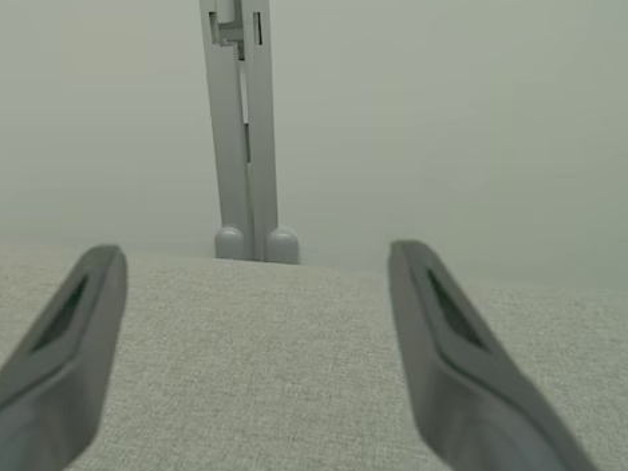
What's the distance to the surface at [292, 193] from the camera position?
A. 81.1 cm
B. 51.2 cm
A
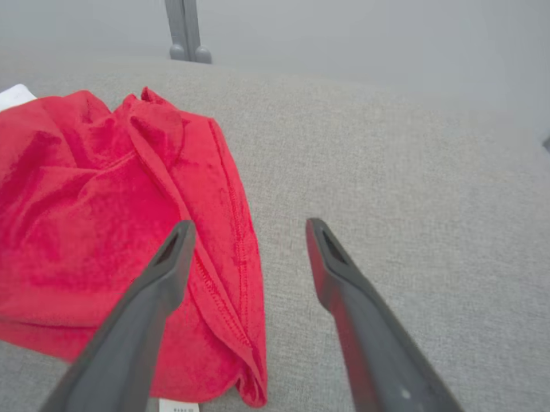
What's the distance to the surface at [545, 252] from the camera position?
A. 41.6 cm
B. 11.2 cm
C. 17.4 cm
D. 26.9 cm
D
